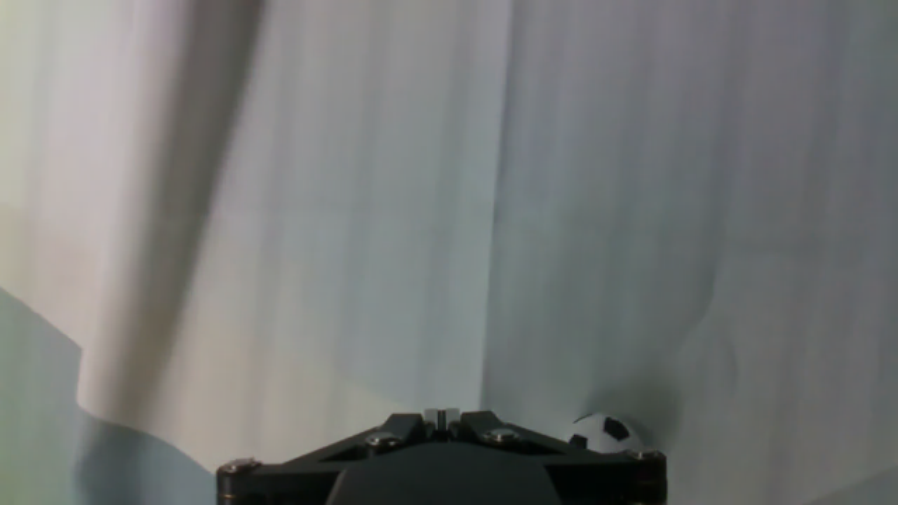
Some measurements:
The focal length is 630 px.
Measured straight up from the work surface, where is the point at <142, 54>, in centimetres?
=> 2 cm
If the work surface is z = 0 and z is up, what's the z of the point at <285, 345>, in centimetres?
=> 0 cm
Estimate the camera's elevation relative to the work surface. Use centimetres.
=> 29 cm
